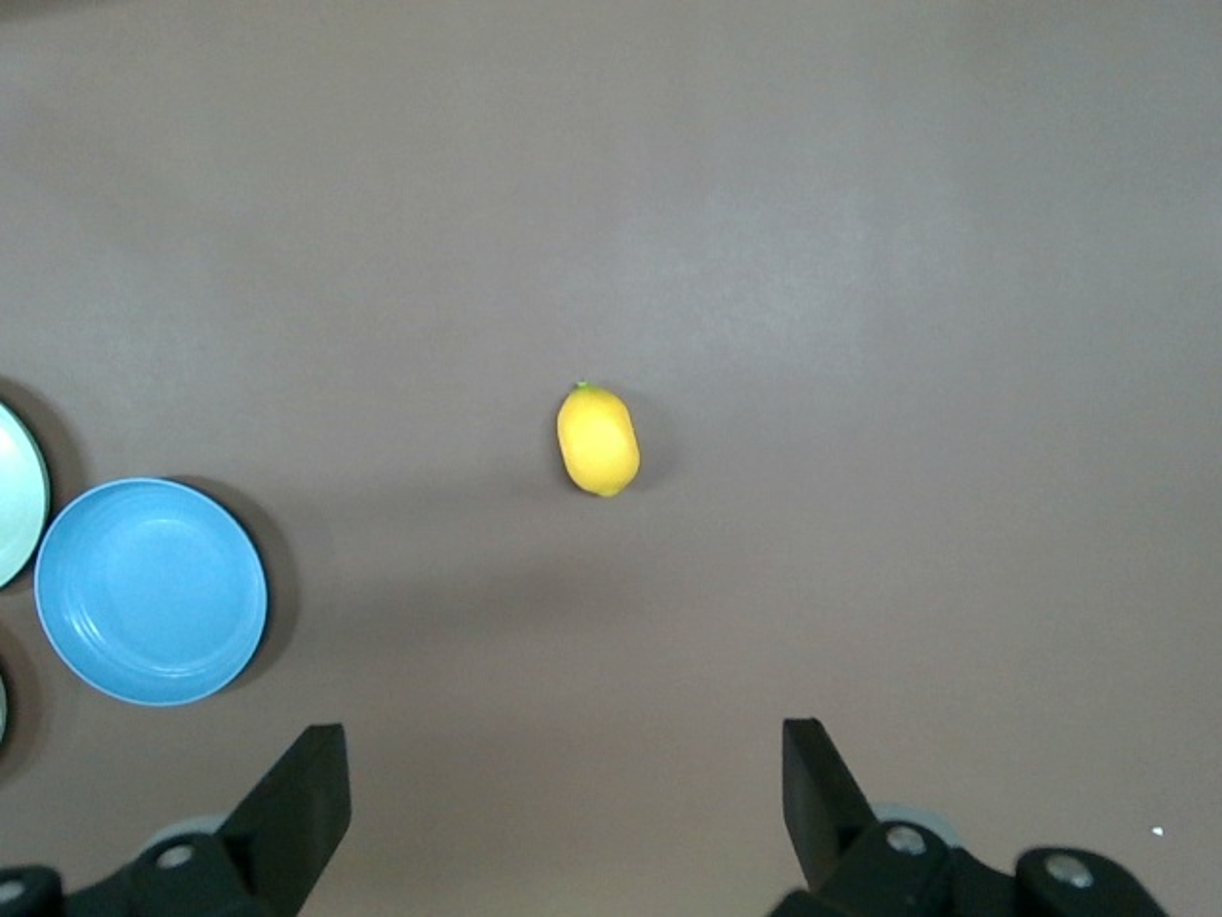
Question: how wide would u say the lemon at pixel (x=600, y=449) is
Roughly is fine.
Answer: 6 centimetres.

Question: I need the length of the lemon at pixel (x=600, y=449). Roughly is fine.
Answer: 9 centimetres.

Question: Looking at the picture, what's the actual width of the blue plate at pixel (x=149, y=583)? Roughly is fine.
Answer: 19 centimetres.

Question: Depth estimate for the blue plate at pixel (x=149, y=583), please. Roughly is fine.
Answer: 63 centimetres.

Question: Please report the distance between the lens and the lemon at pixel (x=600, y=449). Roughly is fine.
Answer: 56 centimetres.

